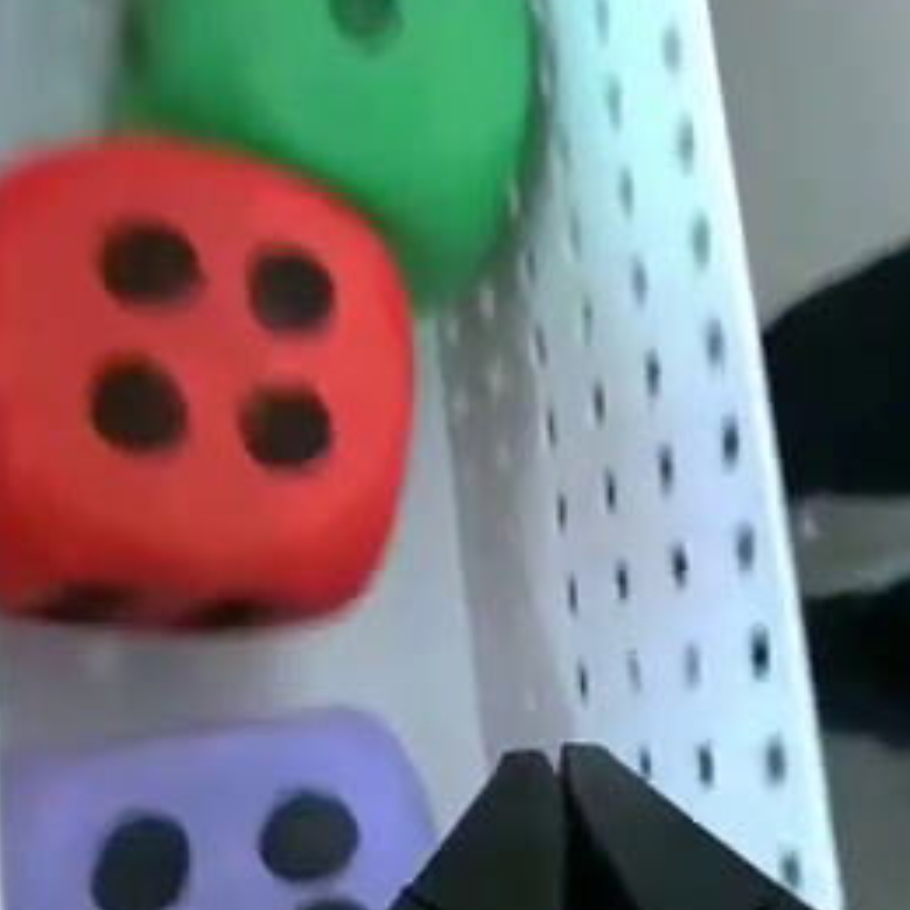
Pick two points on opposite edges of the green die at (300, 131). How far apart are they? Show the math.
Physical size ~ 7.9 cm
Edges: (155, 131), (530, 131)
Size in pixels = 530 - 155 = 375 px
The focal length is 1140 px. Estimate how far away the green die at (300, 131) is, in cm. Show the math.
Distance = focal length * physical size / size in pixels = 1140 * 7.9 / 375 = 24.0 cm
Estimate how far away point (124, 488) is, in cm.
19.0
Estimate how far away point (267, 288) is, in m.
0.21
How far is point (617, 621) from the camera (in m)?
0.25
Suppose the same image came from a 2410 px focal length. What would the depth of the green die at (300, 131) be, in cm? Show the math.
Distance = focal length * physical size / size in pixels = 2410 * 7.9 / 375 = 50.8 cm
